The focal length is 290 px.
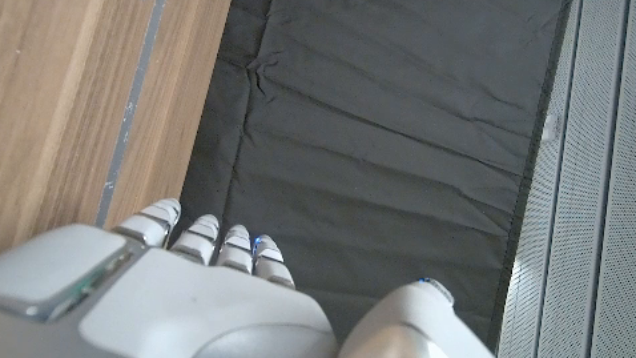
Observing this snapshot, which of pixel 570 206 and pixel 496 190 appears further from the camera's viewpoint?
pixel 570 206

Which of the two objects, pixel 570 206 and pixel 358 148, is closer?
pixel 358 148

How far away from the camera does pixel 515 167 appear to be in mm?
850

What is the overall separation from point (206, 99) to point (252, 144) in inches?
4.76

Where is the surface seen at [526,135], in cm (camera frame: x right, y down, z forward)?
(55.2, -10.6, 86.2)

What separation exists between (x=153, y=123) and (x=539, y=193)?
1853mm

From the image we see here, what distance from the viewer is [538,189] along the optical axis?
64.36 inches

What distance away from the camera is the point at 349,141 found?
69.6 centimetres

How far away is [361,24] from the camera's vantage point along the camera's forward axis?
72.8 centimetres

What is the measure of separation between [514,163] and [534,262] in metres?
0.982

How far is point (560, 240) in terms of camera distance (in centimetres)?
147.8

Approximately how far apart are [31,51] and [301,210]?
53.8 centimetres

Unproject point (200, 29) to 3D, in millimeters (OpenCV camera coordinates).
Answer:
(-158, -183, 387)

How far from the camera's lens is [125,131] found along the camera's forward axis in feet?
0.780

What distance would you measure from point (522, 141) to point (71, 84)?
978 mm

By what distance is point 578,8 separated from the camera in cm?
173.2

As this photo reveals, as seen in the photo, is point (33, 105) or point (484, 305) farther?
point (484, 305)

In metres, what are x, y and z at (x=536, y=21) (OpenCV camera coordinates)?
(0.585, -0.390, 0.887)

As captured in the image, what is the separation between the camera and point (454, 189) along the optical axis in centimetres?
79.1

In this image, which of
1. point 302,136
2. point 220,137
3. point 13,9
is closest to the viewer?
point 13,9

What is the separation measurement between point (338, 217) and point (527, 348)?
139.5 cm

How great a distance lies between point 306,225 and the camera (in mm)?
647

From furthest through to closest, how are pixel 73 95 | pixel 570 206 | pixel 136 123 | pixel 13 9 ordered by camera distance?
pixel 570 206
pixel 136 123
pixel 73 95
pixel 13 9
